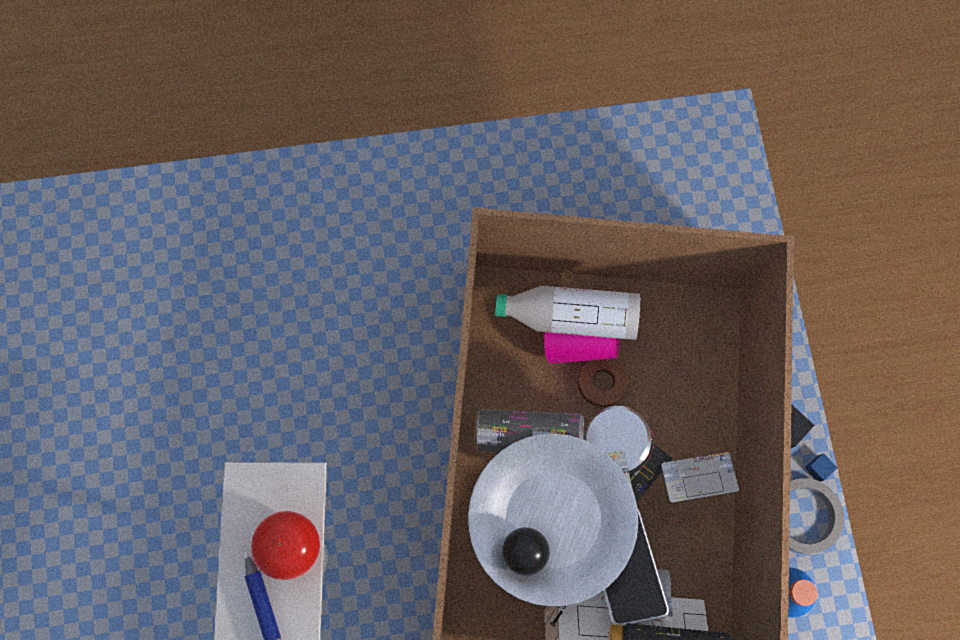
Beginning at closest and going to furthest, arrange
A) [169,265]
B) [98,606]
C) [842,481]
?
[98,606] → [169,265] → [842,481]

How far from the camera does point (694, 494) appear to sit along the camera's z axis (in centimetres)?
129.7

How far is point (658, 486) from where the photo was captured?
1437 millimetres

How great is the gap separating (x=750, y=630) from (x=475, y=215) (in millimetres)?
620

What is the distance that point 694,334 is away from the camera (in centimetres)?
149.0

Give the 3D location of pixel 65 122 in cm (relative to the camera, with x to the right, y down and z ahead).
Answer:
(-89.5, -42.6, 225.9)

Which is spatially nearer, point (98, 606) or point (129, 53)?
point (98, 606)

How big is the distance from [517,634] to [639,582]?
0.701 feet

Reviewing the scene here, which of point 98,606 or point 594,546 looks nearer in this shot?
point 594,546

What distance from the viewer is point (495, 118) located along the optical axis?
2285 mm

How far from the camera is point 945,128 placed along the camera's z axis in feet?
7.559

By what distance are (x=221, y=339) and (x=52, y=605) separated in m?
0.414

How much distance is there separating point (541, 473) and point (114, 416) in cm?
60.5

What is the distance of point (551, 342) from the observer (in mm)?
1417

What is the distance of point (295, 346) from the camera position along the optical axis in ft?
4.840

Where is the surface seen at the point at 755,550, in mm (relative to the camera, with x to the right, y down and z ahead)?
(346, 289, 1314)

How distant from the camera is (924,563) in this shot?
2077mm
